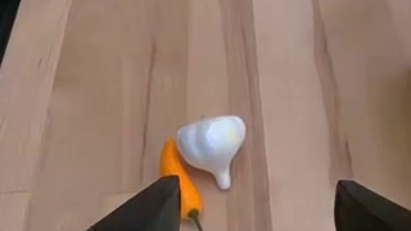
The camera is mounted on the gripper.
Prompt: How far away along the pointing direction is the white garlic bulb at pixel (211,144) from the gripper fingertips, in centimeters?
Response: 10.1 centimeters

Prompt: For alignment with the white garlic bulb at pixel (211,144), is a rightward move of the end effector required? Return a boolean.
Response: false

